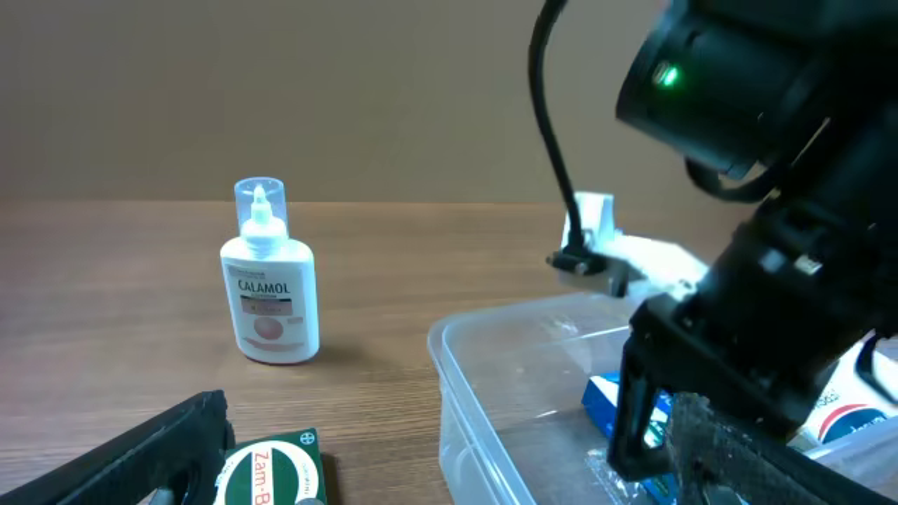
Order the green Zam-Buk box and the white Calamol bottle by distance to the camera: which is closest?
green Zam-Buk box
Is the white Calamol bottle more than 4cm in width?
yes
